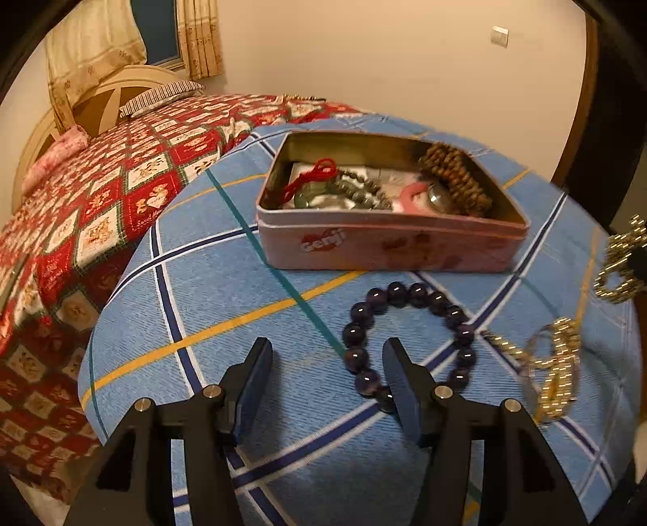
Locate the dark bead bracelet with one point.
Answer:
(398,291)

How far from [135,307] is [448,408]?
0.18m

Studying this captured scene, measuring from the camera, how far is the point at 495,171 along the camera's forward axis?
27.3 cm

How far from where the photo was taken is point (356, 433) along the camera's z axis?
3.86 inches

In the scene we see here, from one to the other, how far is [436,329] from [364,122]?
35.2 cm

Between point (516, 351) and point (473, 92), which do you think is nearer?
point (516, 351)

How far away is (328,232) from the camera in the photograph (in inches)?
5.62

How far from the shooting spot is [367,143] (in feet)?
0.76

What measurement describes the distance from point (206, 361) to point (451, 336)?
0.455 ft

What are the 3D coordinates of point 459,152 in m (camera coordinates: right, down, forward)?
(0.130, -0.123, 0.195)

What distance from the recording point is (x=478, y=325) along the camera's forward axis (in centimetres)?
13.7

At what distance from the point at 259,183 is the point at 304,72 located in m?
1.86

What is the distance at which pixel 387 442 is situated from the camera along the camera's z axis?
95mm

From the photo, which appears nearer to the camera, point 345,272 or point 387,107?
point 345,272

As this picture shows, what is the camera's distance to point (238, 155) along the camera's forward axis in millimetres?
267

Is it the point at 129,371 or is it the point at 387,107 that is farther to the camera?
the point at 387,107

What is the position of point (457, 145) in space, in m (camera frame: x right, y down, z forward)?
(0.209, -0.212, 0.314)

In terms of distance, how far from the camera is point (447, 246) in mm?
148
